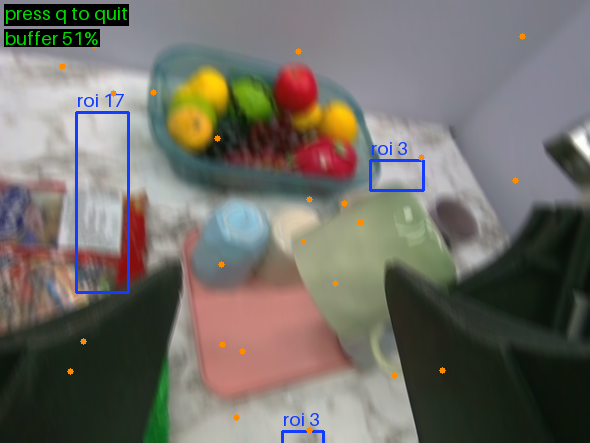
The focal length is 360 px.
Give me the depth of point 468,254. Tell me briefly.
The distance between the lens and point 468,254 is 71.5 centimetres.

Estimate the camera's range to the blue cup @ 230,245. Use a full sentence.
The distance between the lens and the blue cup @ 230,245 is 39.2 centimetres.

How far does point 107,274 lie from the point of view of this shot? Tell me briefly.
The camera is separated from point 107,274 by 39.1 centimetres.

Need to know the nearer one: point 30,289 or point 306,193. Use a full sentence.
Point 30,289 and point 306,193 differ in depth, and the closer of them is point 30,289.

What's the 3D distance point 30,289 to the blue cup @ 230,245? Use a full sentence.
The estimated distance from the blue cup @ 230,245 to point 30,289 is 20.2 centimetres.

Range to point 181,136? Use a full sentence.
Seen from the camera, point 181,136 lies at a depth of 47.7 centimetres.

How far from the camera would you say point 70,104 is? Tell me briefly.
The camera depth at point 70,104 is 53.0 centimetres.

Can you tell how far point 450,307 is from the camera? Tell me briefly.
The camera is separated from point 450,307 by 9.4 centimetres.

